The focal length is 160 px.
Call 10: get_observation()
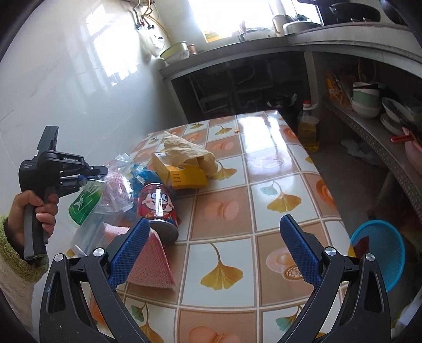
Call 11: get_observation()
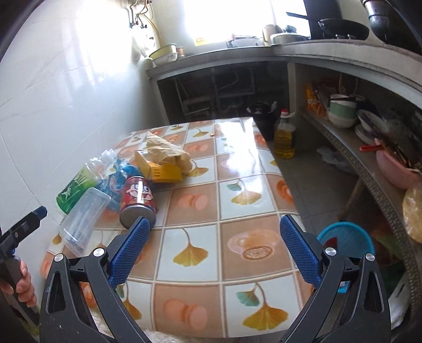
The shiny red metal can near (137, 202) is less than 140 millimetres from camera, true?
no
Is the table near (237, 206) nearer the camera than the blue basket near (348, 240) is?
yes
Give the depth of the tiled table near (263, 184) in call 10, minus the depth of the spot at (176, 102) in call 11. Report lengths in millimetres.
-1196
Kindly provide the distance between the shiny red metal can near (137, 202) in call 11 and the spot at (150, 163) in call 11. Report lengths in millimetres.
102
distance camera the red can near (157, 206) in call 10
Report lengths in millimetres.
222
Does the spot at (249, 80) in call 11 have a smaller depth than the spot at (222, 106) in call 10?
yes
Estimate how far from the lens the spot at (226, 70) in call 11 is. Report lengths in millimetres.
1085
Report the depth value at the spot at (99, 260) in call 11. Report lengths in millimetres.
55
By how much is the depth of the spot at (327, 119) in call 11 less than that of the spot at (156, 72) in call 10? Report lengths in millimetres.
251
